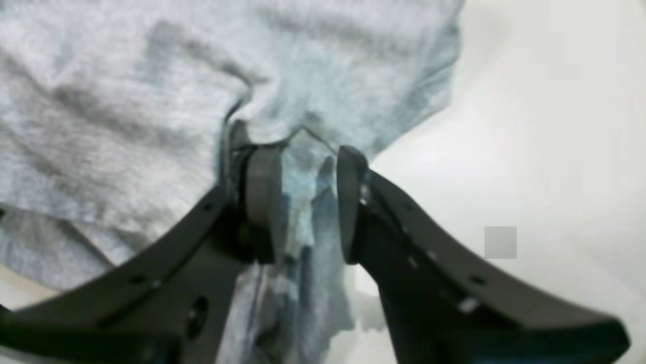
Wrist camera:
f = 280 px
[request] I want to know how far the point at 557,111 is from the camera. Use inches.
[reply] Around 6.2in.
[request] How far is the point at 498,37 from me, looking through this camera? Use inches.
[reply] 5.8in, roughly.
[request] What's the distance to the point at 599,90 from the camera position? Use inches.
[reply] Roughly 6.2in.
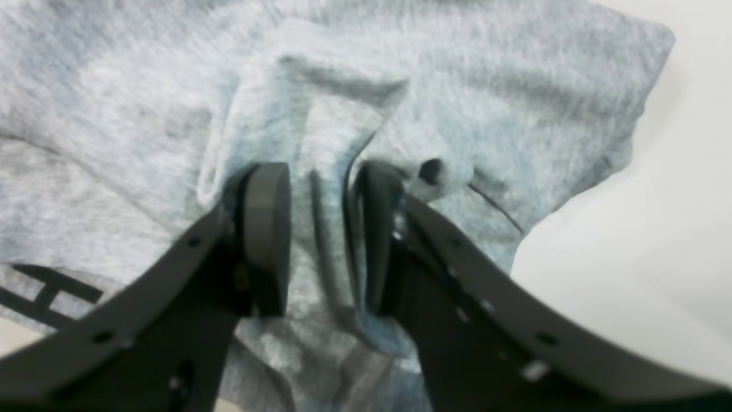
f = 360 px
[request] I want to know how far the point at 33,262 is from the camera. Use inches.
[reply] Around 4.8in.
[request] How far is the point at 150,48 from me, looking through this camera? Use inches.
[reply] 4.6in, roughly.
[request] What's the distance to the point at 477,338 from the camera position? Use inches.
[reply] Roughly 2.4in.
